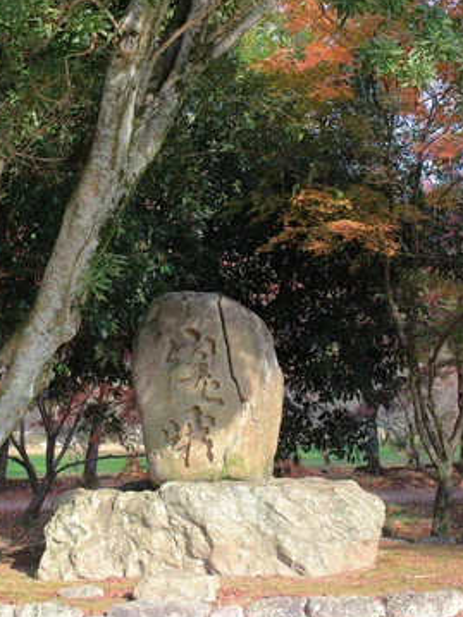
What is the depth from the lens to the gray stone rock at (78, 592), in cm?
832.8
